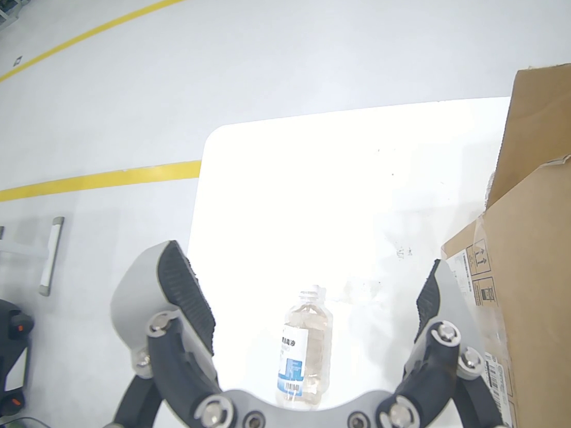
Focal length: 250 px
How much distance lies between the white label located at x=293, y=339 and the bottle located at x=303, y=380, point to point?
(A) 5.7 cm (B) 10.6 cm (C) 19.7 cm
(A)

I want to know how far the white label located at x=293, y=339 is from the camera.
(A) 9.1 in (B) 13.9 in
(B)

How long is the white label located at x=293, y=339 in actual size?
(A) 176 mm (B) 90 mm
(B)

